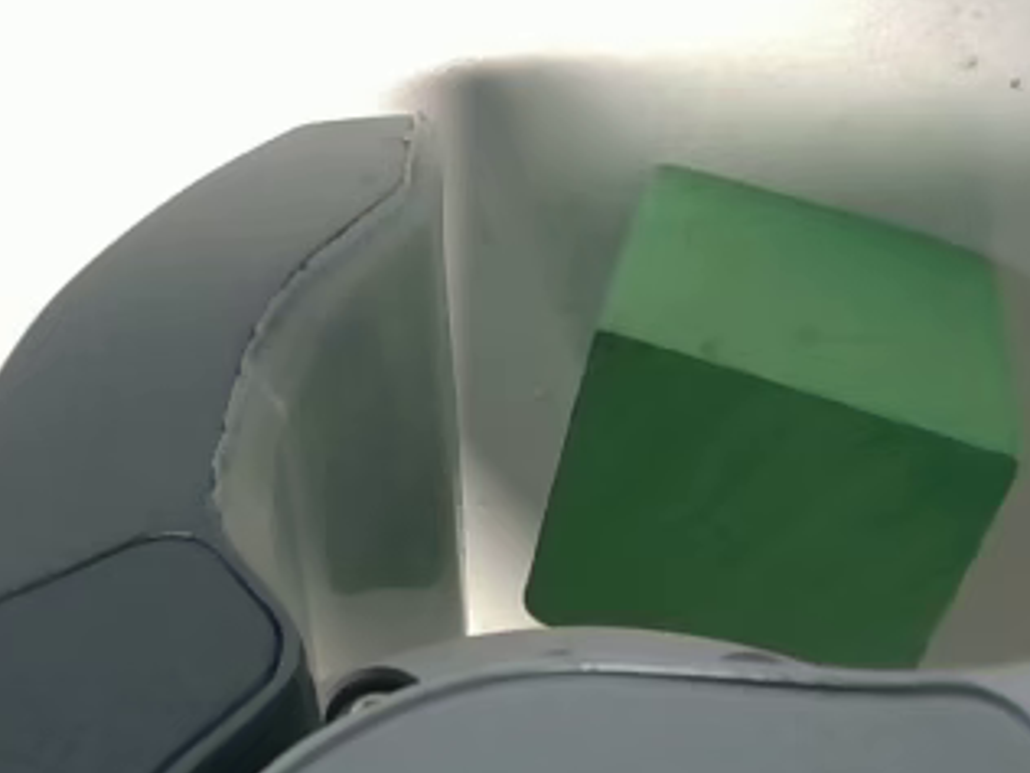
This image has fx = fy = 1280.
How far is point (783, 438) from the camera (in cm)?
11.9
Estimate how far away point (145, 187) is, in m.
0.180
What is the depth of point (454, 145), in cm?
16.2
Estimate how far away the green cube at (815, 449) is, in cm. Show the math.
True size ≈ 4.0 cm
Edges: (580, 384), (1001, 501)
Apparent size = √((1001 - 580)² + (501 - 384)²) = 437 px
Depth = focal length × true size / apparent size = 1280 × 4.0 / 437 = 11.7 cm
